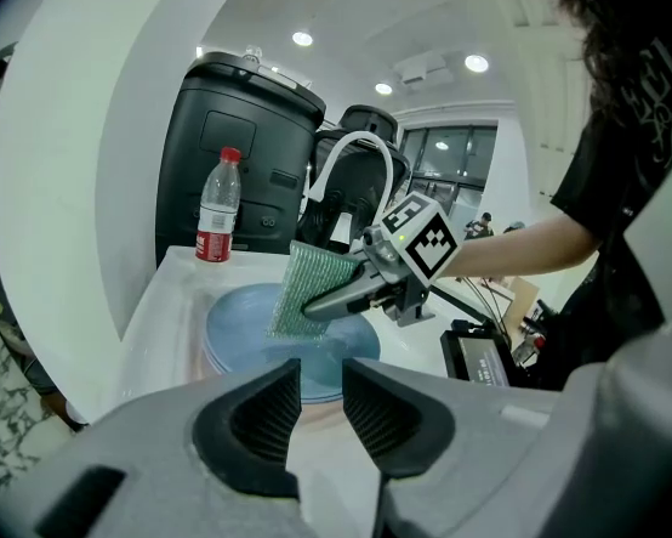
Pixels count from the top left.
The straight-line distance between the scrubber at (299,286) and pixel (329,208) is 829 mm.
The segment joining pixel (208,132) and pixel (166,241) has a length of 352 mm.
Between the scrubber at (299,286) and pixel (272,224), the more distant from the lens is pixel (272,224).
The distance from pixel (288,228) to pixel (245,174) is 263 mm.
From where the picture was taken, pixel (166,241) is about 434 mm away.
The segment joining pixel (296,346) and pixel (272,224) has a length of 515 mm.
